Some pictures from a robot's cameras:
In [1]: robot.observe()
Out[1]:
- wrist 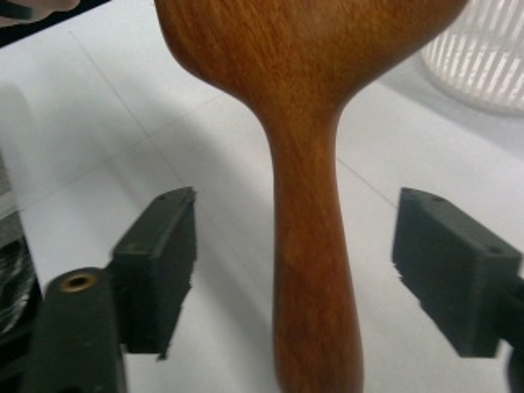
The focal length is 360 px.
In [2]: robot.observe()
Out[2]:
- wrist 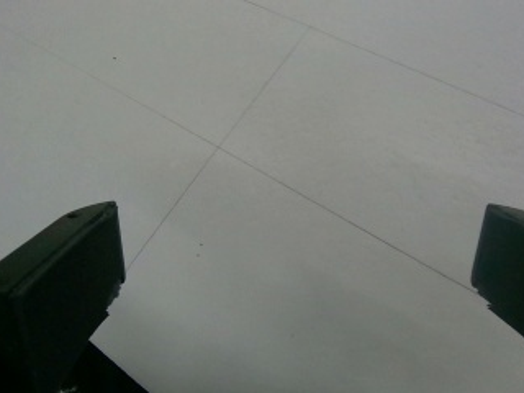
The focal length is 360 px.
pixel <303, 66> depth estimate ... 0.201 meters.
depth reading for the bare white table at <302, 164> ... 0.181 meters.
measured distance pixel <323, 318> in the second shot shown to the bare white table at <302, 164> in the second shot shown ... 0.074 meters.
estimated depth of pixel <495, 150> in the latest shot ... 0.173 meters.
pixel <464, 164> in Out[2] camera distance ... 0.172 meters.
